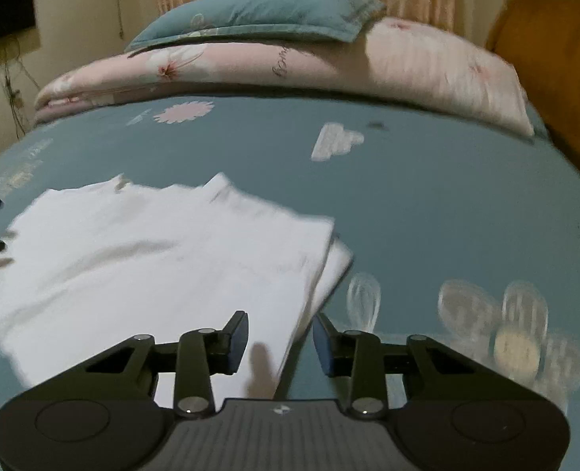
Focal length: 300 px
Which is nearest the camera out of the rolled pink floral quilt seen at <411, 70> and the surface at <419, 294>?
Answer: surface at <419, 294>
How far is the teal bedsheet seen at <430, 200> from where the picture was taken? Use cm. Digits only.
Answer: 30.3
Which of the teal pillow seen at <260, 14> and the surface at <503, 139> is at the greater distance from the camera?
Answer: teal pillow seen at <260, 14>
